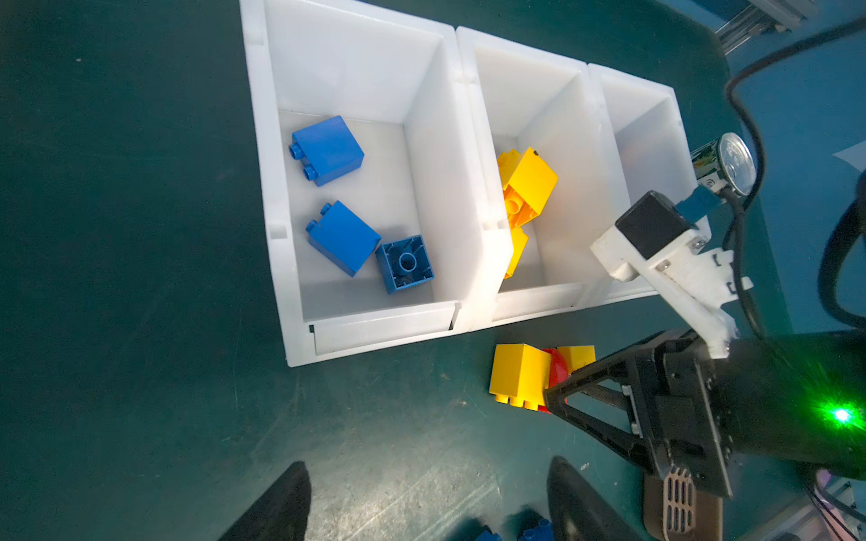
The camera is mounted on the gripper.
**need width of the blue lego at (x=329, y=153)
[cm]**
About 4 centimetres across.

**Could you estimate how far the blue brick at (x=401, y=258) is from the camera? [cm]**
I'd estimate 22 centimetres.

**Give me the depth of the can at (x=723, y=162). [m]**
The depth is 0.35 metres.

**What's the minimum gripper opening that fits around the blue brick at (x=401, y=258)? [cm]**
About 4 centimetres across.

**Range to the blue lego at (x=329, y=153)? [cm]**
Estimated at 21 centimetres.

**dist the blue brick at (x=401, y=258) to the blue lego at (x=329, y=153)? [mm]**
About 84 millimetres, straight-line.

